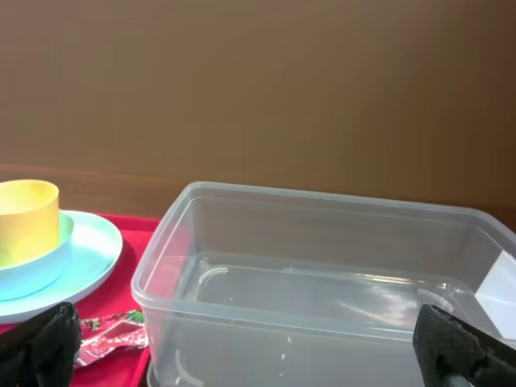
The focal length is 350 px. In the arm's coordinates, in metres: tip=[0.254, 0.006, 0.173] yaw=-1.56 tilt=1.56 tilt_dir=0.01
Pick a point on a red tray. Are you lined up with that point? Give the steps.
Red tray: at (119, 371)
Where the gripper would land, going straight down: below the picture
Gap right in the picture ≈ -0.088 m
Gap up in the picture ≈ 0.112 m
Picture right, in the arm's axes = (cos(yaw), sin(yaw)) = (cos(-1.56), sin(-1.56)) = (0.011, -1.000)
Picture up, in the arm's axes = (-sin(yaw), cos(yaw)) = (1.000, 0.011)
Move = gap right · picture right + gap up · picture up = -0.088 · (0.011, -1.000) + 0.112 · (1.000, 0.011) = (0.111, 0.089) m
Target = tip + move = (0.254, 0.006) + (0.111, 0.089) = (0.365, 0.095) m
Length of the move = √(0.111² + 0.089²) = 0.142 m
Lined up (within 0.02 m)? 0.142 ≥ 0.02, so no
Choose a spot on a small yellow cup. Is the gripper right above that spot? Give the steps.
Small yellow cup: at (17, 215)
Where the gripper would land, going straight down: below the picture
Gap right in the picture ≈ -0.203 m
Gap up in the picture ≈ 0.199 m
Picture right, in the arm's axes = (cos(yaw), sin(yaw)) = (cos(-1.56), sin(-1.56)) = (0.011, -1.000)
Picture up, in the arm's axes = (-sin(yaw), cos(yaw)) = (1.000, 0.011)
Move = gap right · picture right + gap up · picture up = -0.203 · (0.011, -1.000) + 0.199 · (1.000, 0.011) = (0.197, 0.205) m
Target = tip + move = (0.254, 0.006) + (0.197, 0.205) = (0.451, 0.211) m
Length of the move = √(0.197² + 0.205²) = 0.284 m
Lined up (within 0.02 m)? 0.284 ≥ 0.02, so no
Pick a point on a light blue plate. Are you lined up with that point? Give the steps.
Light blue plate: at (96, 240)
Where the gripper would land, going straight down: below the picture
Gap right in the picture ≈ -0.172 m
Gap up in the picture ≈ 0.281 m
Picture right, in the arm's axes = (cos(yaw), sin(yaw)) = (cos(-1.56), sin(-1.56)) = (0.011, -1.000)
Picture up, in the arm's axes = (-sin(yaw), cos(yaw)) = (1.000, 0.011)
Move = gap right · picture right + gap up · picture up = -0.172 · (0.011, -1.000) + 0.281 · (1.000, 0.011) = (0.279, 0.175) m
Target = tip + move = (0.254, 0.006) + (0.279, 0.175) = (0.533, 0.181) m
Length of the move = √(0.279² + 0.175²) = 0.329 m
Lined up (within 0.02 m)? 0.329 ≥ 0.02, so no
